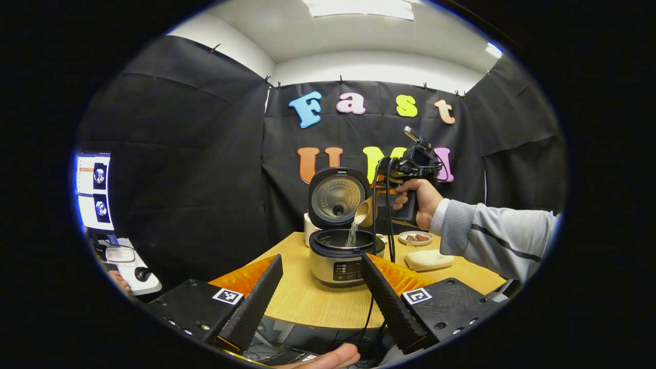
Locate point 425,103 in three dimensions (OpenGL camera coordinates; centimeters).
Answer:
(83.7, 80.1, -103.2)

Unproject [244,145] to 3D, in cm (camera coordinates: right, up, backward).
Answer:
(-53.4, 30.1, -93.8)

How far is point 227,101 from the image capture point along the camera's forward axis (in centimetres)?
74.7

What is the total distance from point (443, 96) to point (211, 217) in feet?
6.762

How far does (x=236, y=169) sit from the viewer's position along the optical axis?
2.894ft

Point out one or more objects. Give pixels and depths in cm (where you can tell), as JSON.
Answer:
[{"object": "round rice cooker", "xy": [342, 256], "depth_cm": 36.7}, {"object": "wooden spoon", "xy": [365, 211]}]

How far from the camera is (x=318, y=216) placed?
0.555 metres

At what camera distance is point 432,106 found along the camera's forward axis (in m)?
1.014

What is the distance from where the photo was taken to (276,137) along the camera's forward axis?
43.59 inches

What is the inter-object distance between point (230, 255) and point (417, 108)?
5.914 ft

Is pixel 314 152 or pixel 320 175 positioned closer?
pixel 320 175

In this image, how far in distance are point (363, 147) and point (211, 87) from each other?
3.665ft

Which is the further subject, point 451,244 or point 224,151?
point 224,151

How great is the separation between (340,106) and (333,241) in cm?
107.1

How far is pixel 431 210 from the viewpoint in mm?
239

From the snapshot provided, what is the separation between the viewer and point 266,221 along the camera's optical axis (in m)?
1.088

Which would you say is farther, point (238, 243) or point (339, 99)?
point (339, 99)

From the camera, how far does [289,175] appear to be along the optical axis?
1092 mm
